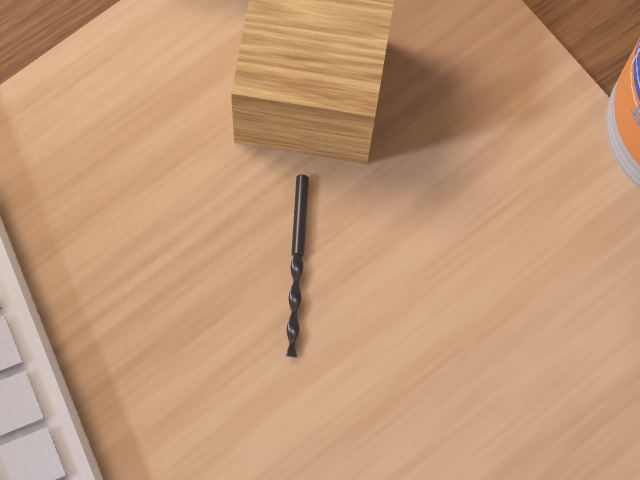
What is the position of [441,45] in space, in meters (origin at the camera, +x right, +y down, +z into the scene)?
(0.041, -0.066, 0.569)

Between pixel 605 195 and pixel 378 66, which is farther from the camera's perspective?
pixel 605 195

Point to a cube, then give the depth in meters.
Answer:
(311, 76), 0.516 meters

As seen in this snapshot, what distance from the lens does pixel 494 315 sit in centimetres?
54.2

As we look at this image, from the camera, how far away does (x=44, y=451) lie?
509 millimetres

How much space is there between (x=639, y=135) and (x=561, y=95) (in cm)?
4.4

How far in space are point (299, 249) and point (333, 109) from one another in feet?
0.175

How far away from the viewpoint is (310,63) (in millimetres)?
517

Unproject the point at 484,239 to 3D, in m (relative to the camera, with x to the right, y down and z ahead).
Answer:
(0.054, 0.000, 0.550)

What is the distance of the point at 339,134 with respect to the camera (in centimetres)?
53.3

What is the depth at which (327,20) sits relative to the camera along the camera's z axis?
522 millimetres

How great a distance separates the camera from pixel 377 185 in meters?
0.554

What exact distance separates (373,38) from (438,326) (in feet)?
0.313

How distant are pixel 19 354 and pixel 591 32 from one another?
0.221m

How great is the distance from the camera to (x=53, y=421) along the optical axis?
51.5cm

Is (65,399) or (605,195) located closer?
(65,399)

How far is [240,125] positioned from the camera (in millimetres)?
540
